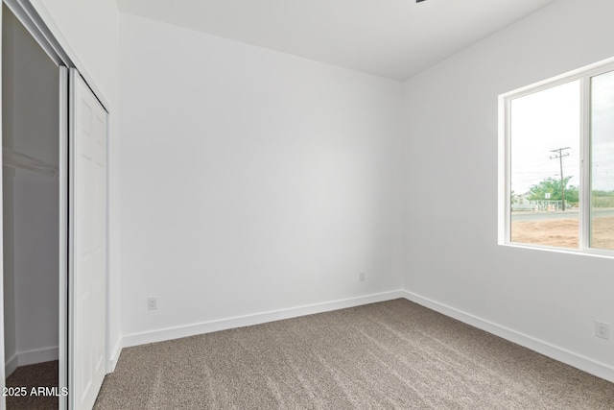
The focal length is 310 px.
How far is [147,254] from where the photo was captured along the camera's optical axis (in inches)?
109

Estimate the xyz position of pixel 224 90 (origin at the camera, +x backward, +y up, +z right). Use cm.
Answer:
(-306, 112, -81)

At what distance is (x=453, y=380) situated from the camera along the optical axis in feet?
7.16

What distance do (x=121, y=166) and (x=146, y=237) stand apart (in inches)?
25.5

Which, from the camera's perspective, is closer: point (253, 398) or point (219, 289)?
point (253, 398)

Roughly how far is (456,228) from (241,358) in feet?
8.34

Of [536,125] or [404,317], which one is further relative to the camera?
[404,317]

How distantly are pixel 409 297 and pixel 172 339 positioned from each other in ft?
9.21

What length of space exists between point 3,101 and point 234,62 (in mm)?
2392

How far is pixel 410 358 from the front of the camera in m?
2.49

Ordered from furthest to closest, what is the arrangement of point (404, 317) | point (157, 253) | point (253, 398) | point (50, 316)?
point (404, 317) → point (157, 253) → point (253, 398) → point (50, 316)

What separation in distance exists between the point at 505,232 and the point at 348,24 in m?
2.47

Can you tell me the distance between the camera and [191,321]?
2.93 m

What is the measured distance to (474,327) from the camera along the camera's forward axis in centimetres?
311

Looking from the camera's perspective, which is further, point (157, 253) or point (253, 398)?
point (157, 253)

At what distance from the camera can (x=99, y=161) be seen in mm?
2068

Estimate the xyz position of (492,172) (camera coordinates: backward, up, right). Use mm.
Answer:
(-3020, 317, 1803)

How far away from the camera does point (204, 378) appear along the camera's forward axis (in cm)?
220

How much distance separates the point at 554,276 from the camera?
2.52 meters

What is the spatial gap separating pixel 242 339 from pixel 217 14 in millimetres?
2863

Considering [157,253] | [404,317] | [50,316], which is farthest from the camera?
[404,317]

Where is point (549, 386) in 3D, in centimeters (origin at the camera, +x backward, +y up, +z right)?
(-211, -123, 164)

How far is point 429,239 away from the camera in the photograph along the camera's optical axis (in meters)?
3.75
